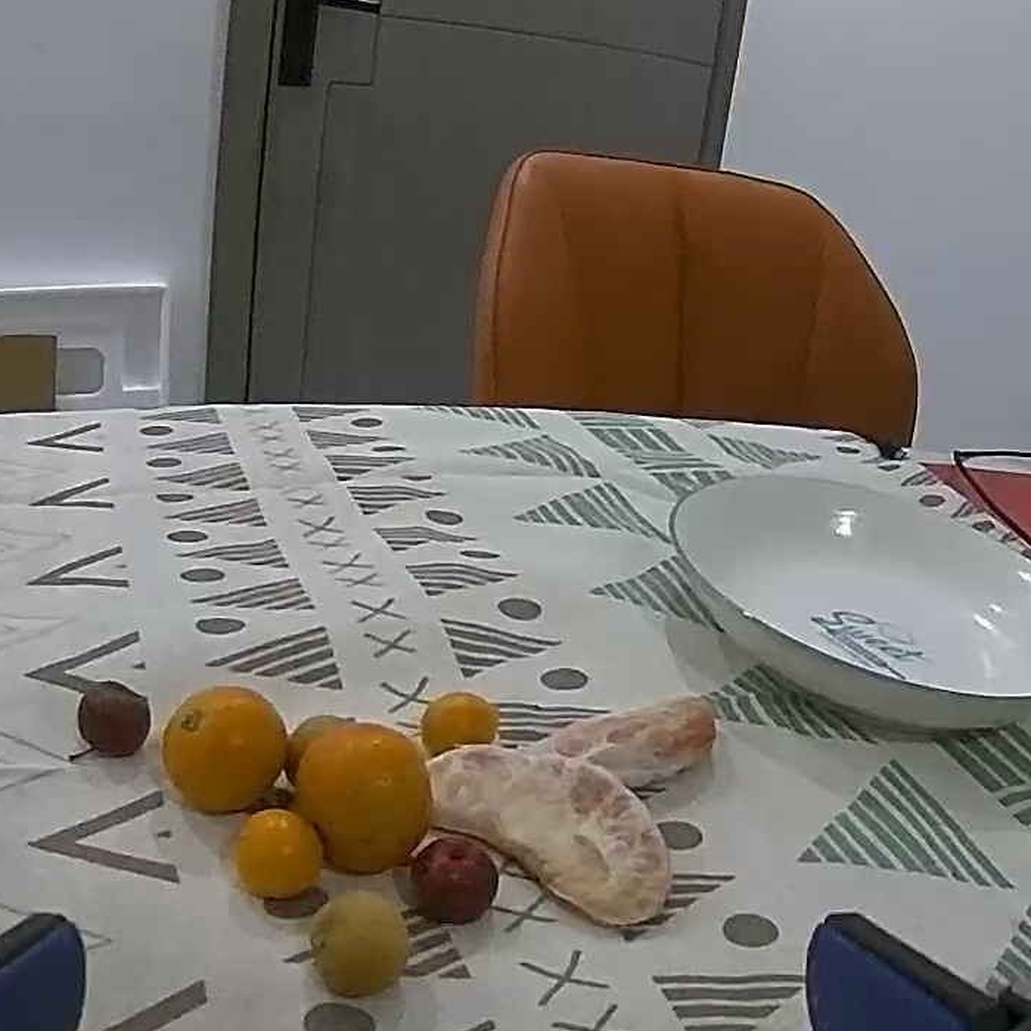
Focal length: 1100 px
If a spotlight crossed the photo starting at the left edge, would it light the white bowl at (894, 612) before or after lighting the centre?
After.
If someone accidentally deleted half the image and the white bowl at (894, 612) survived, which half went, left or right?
Left.
